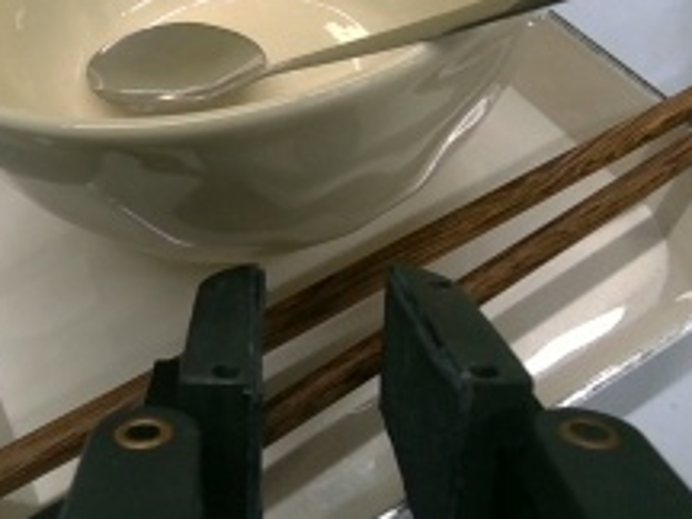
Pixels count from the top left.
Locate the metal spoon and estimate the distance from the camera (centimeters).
(177, 59), 15.7 cm
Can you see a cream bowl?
yes
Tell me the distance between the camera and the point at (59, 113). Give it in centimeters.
14.6 cm
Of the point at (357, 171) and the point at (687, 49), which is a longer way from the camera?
the point at (687, 49)
